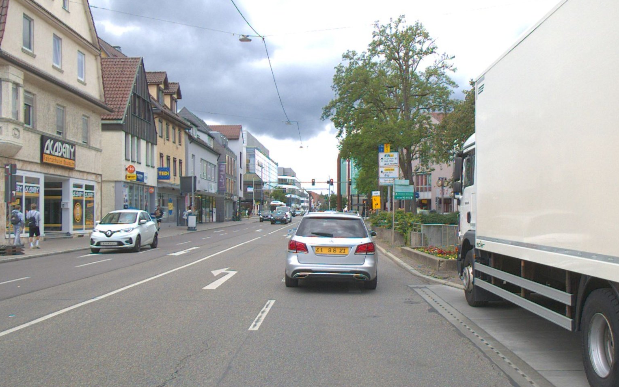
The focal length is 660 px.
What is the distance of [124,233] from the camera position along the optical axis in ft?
81.7

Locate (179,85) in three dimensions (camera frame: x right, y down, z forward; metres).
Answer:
(-11.47, -9.15, 58.98)

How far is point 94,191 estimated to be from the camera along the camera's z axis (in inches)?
1479

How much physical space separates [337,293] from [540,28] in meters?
6.61

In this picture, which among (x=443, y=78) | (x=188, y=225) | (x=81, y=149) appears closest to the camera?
(x=81, y=149)

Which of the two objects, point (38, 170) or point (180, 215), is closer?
point (38, 170)

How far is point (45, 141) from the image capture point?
30824mm

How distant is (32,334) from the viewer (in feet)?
25.9

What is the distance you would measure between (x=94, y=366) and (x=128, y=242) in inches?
761

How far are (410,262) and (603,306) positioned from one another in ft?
44.6

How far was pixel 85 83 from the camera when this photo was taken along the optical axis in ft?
119

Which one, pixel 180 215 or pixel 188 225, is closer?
pixel 188 225

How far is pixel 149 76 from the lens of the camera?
54.6 metres

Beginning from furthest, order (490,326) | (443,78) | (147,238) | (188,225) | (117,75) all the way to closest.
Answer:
(443,78) → (188,225) → (117,75) → (147,238) → (490,326)

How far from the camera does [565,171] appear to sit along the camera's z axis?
241 inches

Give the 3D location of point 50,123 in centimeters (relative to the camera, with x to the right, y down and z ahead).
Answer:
(-1222, -315, 3167)

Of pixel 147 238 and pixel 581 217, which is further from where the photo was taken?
pixel 147 238

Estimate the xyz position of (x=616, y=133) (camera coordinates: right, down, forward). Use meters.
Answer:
(2.43, -0.46, 5.09)

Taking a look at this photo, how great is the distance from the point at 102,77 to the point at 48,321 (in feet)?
104

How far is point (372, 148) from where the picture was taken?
51.8m

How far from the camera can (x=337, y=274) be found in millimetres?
11839

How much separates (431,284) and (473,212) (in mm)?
3666

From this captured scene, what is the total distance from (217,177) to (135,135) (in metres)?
34.5
